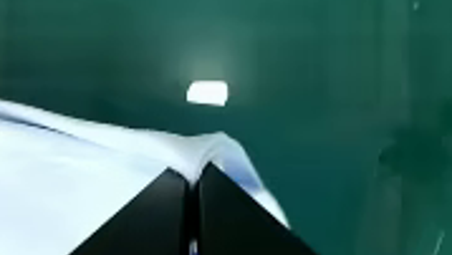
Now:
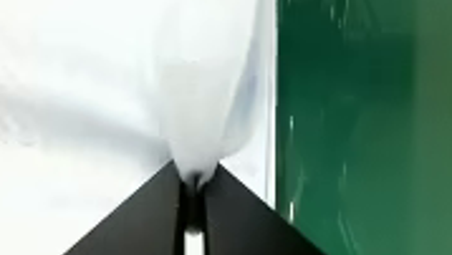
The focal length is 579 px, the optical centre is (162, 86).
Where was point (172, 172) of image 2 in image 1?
on the gripper
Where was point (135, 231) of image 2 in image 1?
on the gripper
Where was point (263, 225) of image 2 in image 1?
on the gripper
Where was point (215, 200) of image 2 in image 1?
on the gripper
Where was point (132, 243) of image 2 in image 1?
on the gripper
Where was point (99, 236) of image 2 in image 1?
on the gripper
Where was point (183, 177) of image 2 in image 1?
on the gripper
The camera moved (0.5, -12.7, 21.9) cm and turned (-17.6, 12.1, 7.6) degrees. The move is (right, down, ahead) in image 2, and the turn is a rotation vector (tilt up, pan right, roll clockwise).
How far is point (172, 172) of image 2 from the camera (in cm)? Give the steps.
Match in image 1: it moves with the camera, so can't triangulate
Depth by eye ≈ 15.2 cm
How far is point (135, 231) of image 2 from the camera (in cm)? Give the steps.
Match in image 1: it moves with the camera, so can't triangulate
Depth by eye ≈ 11.7 cm
